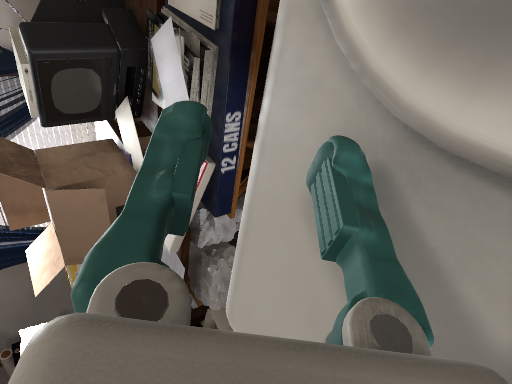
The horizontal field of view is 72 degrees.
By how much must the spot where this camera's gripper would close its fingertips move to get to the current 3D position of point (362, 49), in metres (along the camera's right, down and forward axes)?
(0.032, -0.031, -0.009)

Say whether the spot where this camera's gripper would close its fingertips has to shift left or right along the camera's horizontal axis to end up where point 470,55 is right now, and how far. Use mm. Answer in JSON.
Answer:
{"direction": "right", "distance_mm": 53}

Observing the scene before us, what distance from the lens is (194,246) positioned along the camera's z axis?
4.177 feet

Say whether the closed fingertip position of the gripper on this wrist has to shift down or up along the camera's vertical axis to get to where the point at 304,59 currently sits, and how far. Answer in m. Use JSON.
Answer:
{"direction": "up", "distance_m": 0.044}

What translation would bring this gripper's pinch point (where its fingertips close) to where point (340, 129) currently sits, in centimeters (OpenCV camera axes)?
(3.4, -1.1, 2.7)

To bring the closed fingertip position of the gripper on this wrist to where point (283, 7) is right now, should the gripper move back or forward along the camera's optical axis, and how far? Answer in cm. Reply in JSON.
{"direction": "forward", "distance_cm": 4.0}

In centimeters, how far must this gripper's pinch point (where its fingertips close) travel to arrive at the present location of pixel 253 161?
9.2

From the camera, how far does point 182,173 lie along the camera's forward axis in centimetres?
9.1

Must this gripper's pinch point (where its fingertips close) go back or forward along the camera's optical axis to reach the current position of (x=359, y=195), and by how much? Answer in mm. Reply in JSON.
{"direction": "back", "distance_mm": 18}

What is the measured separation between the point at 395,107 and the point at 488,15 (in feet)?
0.104

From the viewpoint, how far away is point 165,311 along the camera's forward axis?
0.063 metres

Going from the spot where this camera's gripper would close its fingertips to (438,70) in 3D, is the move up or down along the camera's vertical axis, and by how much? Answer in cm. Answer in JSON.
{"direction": "up", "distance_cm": 1.8}

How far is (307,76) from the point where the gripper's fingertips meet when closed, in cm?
5.6

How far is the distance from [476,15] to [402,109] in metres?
0.029

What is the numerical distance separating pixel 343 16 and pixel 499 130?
0.061 metres

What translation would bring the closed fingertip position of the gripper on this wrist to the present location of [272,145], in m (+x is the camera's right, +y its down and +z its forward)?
(0.007, -0.010, 0.070)

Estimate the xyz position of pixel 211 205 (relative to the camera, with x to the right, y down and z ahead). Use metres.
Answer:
(-0.124, 0.038, 0.974)

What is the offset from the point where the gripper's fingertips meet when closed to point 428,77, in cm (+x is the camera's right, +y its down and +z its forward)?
(4.7, -1.7, -2.3)

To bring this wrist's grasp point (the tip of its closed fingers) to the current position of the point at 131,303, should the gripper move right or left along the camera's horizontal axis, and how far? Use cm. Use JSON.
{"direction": "left", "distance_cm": 2.4}

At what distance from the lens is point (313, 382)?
0.152 feet
